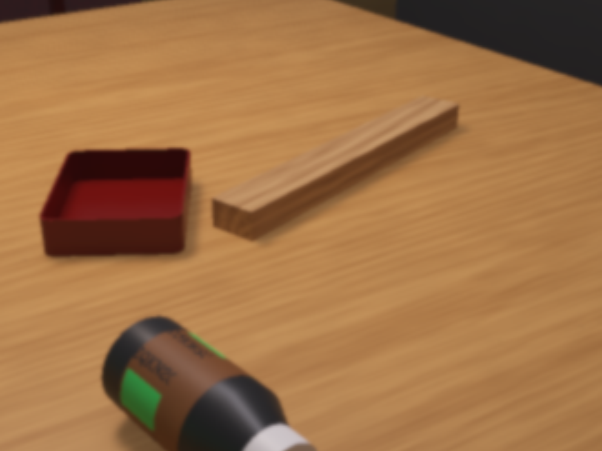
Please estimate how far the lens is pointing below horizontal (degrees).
~26°
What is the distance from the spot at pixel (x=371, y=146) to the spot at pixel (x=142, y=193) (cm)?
~16 cm
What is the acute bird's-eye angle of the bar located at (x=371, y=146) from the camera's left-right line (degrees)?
~52°
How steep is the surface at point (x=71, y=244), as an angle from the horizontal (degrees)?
~90°
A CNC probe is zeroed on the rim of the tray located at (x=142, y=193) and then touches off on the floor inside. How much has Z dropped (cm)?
~2 cm
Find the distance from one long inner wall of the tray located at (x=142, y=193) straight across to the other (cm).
~8 cm
